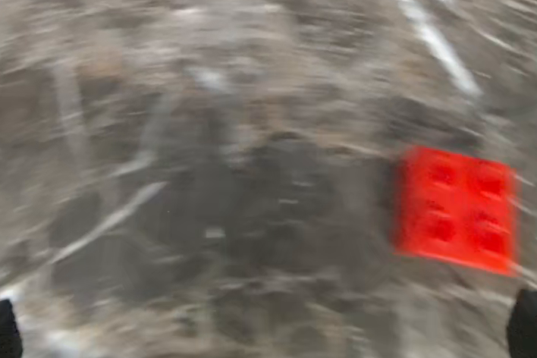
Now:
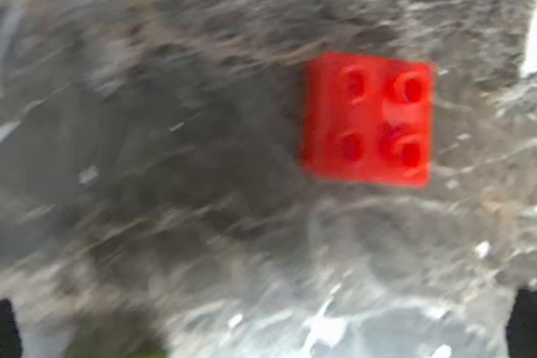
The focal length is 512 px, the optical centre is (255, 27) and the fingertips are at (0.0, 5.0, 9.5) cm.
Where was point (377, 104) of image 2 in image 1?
[462, 194]
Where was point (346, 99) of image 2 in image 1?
[434, 186]
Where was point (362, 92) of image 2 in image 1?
[449, 182]
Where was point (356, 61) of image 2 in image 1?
[443, 156]
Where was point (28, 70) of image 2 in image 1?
[176, 141]
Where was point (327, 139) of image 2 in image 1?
[416, 220]
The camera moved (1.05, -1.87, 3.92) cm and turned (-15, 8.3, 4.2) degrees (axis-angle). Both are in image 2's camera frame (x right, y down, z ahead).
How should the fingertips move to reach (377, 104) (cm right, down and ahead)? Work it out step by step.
Match in image 1: (462, 194)
Lens distortion: small, but non-square pixels can throw off triangulation
Depth ~ 14.0 cm
Right of the camera = (x - centre x) * depth / focal length = (377 - 255) * 14.0 / 512 = 3.3 cm
Down from the camera = (y - centre y) * depth / focal length = (104 - 27) * 14.0 / 512 = 2.1 cm
Offset = (right, down, depth) - fingertips = (3.3, 2.1, 14.0) - (0.0, 5.0, 9.5) = (3.3, -2.9, 4.5) cm
Would closing now pinch that exact spot? no
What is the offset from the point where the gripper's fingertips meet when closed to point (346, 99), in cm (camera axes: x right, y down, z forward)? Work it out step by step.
Match in image 1: (434, 186)
Lens distortion: small, but non-square pixels can throw off triangulation
Depth ~ 13.8 cm
Right of the camera = (x - centre x) * depth / focal length = (346 - 255) * 13.8 / 512 = 2.5 cm
Down from the camera = (y - centre y) * depth / focal length = (99 - 27) * 13.8 / 512 = 1.9 cm
Offset = (right, down, depth) - fingertips = (2.5, 1.9, 13.8) - (0.0, 5.0, 9.5) = (2.5, -3.1, 4.3) cm
Would closing now pinch that exact spot? no
